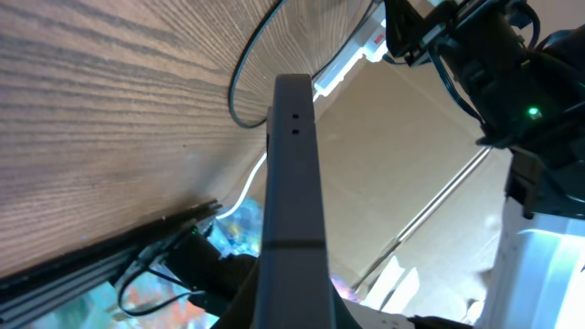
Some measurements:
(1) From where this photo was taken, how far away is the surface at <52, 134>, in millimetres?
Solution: 153 mm, roughly.
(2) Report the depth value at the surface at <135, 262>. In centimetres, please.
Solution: 33.1 cm from the camera.
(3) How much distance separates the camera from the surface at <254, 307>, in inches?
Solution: That's 2.4 in.
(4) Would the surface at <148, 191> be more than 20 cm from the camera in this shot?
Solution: Yes.
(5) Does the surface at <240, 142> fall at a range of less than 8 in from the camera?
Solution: No.
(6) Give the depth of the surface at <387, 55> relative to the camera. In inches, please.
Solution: 21.0 in, roughly.
